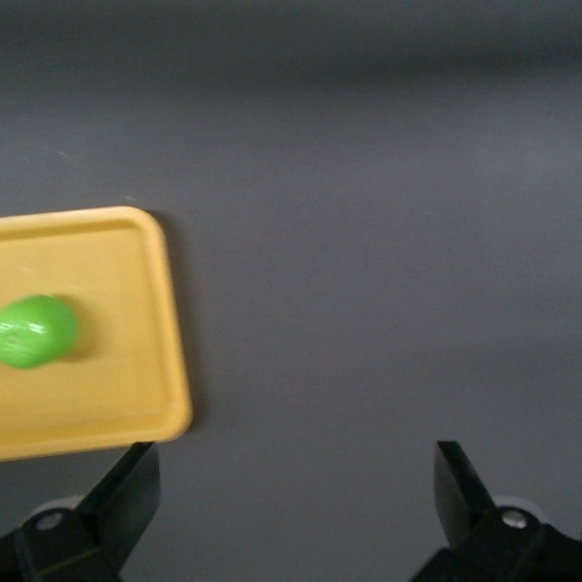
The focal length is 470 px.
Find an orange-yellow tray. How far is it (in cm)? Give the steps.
Location: (117, 393)
Edges: (36, 215), (60, 451)
Span in pixels = sqrt((60 - 36)^2 + (451 - 215)^2) = 237 px
True span: about 26.4 cm
Depth = focal length * true span / span in pixels = 470 * 26.4 / 237 = 52.4 cm
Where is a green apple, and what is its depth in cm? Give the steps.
Location: (33, 330)
Edges: (22, 300), (43, 363)
Span in pixels = sqrt((43 - 22)^2 + (363 - 300)^2) = 66 px
True span: about 6.9 cm
Depth = focal length * true span / span in pixels = 470 * 6.9 / 66 = 49.1 cm
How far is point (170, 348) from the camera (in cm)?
52.0
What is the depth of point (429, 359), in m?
0.57
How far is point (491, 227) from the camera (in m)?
0.55
